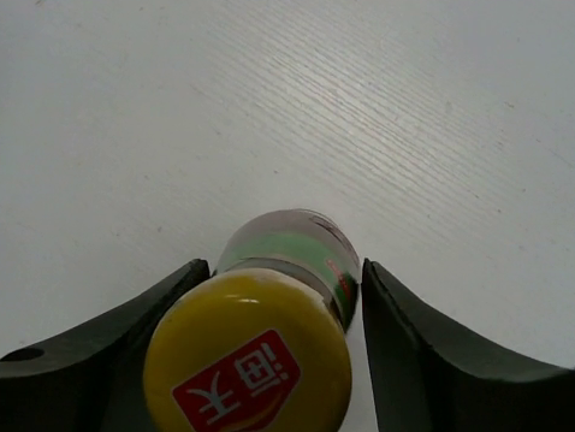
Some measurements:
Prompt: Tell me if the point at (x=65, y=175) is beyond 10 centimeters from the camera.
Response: Yes

